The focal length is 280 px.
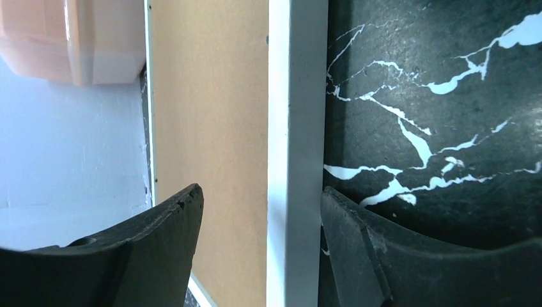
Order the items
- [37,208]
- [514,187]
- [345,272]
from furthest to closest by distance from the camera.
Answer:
[37,208], [345,272], [514,187]

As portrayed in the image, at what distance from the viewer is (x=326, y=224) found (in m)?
0.138

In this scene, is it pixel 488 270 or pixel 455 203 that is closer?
pixel 488 270

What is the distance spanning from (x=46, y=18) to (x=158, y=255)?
48.8 cm

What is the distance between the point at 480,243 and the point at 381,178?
4.2cm

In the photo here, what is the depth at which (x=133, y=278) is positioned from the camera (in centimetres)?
7.1

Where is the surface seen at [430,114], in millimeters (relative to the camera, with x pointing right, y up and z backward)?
(62, 16, -104)

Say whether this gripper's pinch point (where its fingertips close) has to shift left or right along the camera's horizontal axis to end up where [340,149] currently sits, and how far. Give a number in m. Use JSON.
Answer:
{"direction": "right", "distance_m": 0.041}

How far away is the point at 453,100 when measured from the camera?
9.7 cm

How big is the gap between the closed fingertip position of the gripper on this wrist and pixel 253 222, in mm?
55

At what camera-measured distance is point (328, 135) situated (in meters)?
0.148

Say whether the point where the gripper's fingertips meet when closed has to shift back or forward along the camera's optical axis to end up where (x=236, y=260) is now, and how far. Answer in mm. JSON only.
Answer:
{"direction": "forward", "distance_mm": 67}

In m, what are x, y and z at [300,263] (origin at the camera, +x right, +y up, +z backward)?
(0.019, -0.058, -0.150)

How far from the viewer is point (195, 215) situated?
13.4 centimetres

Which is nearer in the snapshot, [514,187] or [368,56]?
[514,187]

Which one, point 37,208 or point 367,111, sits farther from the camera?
point 37,208

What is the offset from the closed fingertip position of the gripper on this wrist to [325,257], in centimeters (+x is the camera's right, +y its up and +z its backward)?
(3.6, -3.9, -0.6)

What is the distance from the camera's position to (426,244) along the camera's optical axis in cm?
7.2

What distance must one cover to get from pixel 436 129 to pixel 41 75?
0.625 m

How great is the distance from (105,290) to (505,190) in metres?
0.115

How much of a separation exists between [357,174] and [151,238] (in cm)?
9.5

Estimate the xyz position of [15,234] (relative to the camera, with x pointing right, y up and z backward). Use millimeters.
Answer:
(-448, -140, -487)

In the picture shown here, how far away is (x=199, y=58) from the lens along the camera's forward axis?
25.9 cm

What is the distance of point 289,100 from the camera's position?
0.136 m

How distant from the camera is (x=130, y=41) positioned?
1.462 feet

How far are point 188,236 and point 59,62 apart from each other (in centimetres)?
48.7

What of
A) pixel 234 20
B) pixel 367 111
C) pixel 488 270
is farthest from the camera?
pixel 234 20
